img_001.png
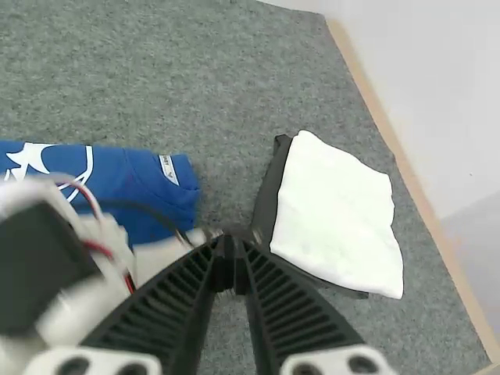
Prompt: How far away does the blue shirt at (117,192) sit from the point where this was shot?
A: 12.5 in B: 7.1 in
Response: A: 12.5 in

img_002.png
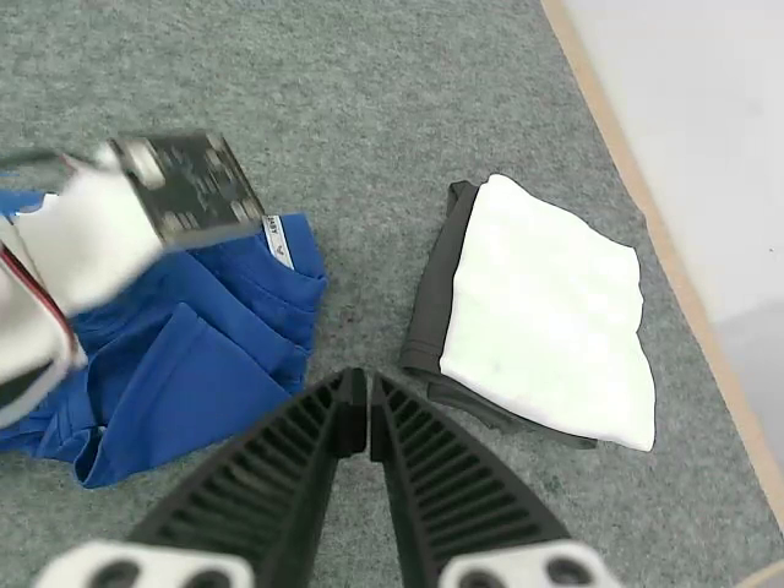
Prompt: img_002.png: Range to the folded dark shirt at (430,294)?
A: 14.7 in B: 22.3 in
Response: A: 14.7 in

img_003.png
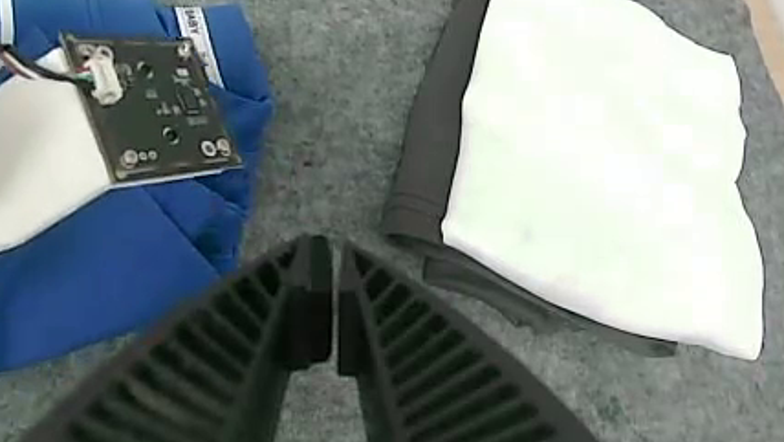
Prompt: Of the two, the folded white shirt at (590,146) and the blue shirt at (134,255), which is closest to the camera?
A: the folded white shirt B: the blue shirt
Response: B: the blue shirt

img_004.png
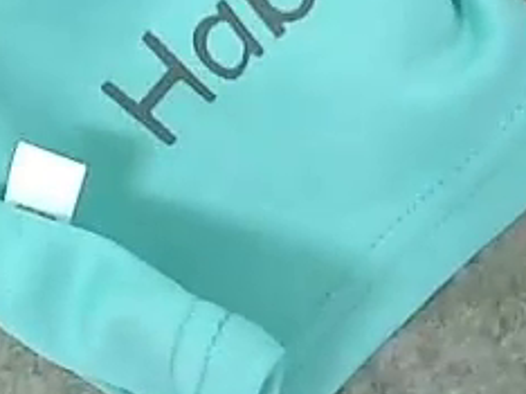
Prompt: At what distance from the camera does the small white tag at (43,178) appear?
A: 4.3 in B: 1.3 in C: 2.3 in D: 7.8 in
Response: D: 7.8 in

